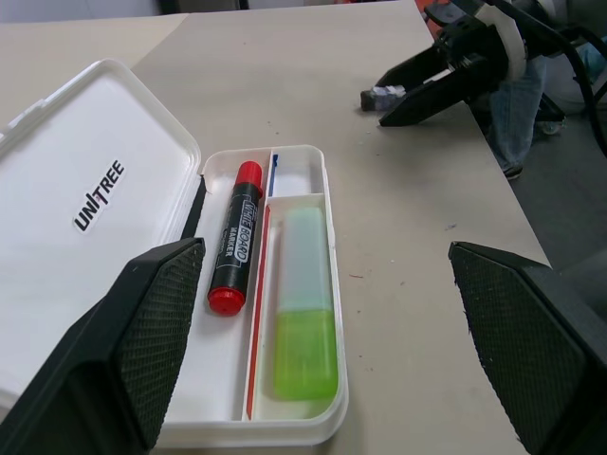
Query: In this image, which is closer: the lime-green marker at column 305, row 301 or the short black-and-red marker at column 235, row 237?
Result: lime-green marker
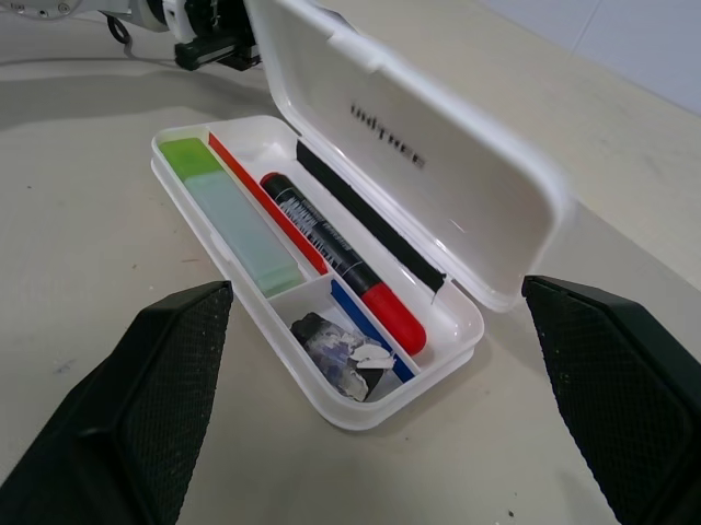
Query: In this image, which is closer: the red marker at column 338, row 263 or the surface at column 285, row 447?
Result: surface at column 285, row 447
